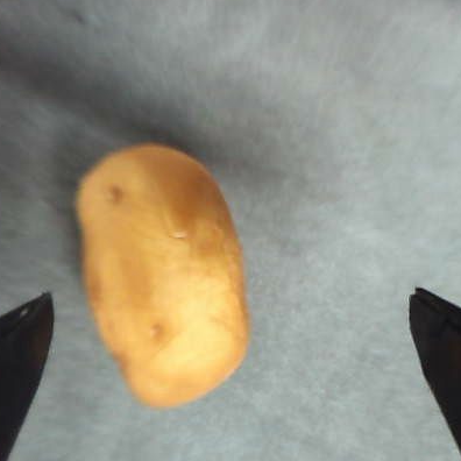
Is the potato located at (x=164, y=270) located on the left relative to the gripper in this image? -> yes
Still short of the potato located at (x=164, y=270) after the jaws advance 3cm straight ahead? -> yes
